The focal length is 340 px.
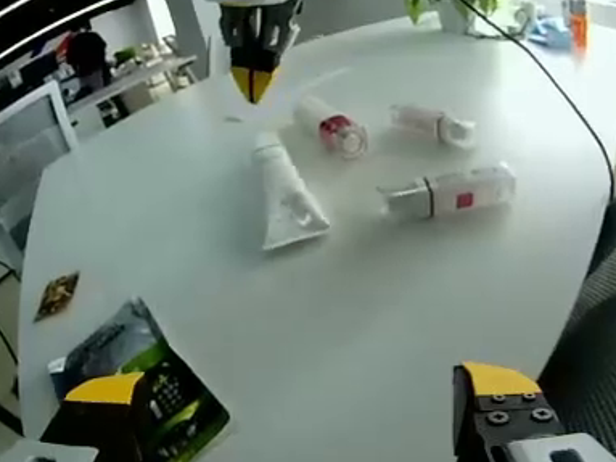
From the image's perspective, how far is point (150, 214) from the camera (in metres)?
0.392

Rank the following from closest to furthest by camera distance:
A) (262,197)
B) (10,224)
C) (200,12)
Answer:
(262,197) < (10,224) < (200,12)

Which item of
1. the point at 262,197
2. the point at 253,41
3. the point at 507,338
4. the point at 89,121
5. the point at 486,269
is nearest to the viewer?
the point at 507,338

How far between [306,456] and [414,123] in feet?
1.196

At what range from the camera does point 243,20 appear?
270 mm

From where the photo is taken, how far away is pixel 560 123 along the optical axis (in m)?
0.355

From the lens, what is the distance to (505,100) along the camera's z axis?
43.5 cm

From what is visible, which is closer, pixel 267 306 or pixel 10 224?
pixel 267 306

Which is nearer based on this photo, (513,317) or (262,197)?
(513,317)

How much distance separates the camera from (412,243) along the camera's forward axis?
0.258m

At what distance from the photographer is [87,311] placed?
27.5 centimetres

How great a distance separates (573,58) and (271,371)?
954 millimetres

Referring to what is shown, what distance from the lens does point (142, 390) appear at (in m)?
0.096

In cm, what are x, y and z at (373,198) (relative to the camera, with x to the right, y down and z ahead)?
(6.2, -3.0, 31.4)

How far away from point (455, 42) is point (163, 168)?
858 millimetres

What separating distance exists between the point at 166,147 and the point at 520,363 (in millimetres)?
619

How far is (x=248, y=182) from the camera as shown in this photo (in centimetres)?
39.3

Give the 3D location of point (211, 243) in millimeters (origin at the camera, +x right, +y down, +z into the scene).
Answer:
(-92, 13, 315)

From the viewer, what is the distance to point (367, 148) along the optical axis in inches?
15.50

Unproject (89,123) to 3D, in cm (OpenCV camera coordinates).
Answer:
(-147.7, -71.2, 187.4)

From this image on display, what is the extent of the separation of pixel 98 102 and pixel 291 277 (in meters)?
2.363

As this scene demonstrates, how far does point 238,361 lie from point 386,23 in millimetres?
1593
